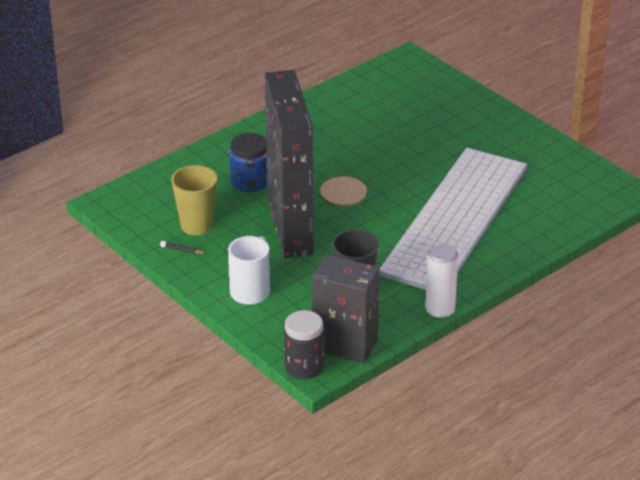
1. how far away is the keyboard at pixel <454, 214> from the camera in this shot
~351cm.
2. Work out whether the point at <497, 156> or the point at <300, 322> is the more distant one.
The point at <497, 156>.
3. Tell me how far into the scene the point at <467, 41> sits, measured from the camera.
~557cm.
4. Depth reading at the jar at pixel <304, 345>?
~311cm.
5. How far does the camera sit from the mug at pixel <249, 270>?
~327cm.
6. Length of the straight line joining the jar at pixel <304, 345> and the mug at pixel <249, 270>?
~23cm.
